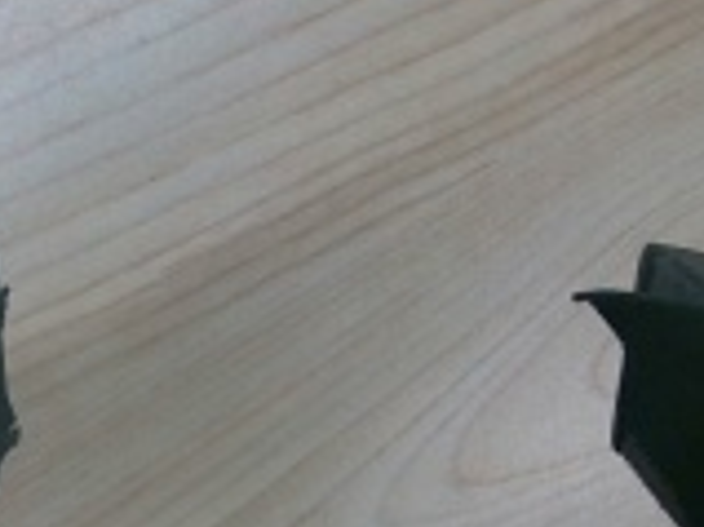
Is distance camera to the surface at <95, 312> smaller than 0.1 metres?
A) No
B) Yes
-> A
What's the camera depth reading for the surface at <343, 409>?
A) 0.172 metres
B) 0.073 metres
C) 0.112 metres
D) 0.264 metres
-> A
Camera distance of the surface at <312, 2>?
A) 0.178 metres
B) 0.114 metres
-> A
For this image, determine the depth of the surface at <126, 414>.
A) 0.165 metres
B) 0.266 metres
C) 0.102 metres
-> A
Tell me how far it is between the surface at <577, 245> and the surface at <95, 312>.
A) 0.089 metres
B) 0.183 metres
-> A
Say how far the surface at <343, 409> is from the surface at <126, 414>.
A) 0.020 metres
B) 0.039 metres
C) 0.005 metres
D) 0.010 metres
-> B
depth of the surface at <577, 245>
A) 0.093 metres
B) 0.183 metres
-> B
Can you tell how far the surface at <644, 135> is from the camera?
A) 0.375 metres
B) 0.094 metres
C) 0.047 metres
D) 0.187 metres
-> D
